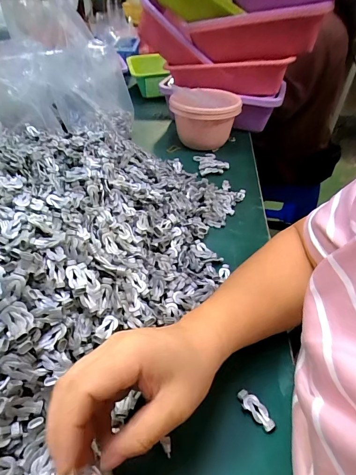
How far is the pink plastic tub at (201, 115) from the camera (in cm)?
65.4
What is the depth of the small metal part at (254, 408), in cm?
27.2
